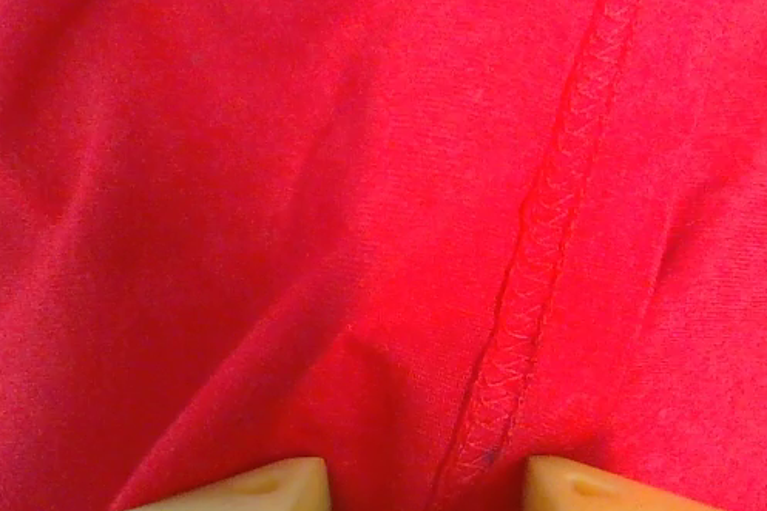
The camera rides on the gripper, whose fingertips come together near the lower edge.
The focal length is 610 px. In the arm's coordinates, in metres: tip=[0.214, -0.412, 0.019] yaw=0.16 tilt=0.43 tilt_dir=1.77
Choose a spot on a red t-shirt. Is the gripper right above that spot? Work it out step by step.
Red t-shirt: at (423, 192)
Where the gripper would land: (423, 491)
Gap right in the picture: about 0.000 m
Gap up in the picture: about 0.046 m
Picture right, in the arm's axes = (cos(yaw), sin(yaw)) = (cos(0.16), sin(0.16)) = (0.987, 0.159)
Picture up, in the arm's axes = (-sin(yaw), cos(yaw)) = (-0.159, 0.987)
Move = gap right * picture right + gap up * picture up = 0.000 * (0.987, 0.159) + 0.046 * (-0.159, 0.987) = (-0.007, 0.045) m
New position = tip + move = (0.214, -0.412) + (-0.007, 0.045) = (0.207, -0.367) m
Length of the move = sqrt((-0.007)^2 + 0.045^2) = 0.046 m
Lined up (within 0.02 m)? 0.046 >= 0.02, so no
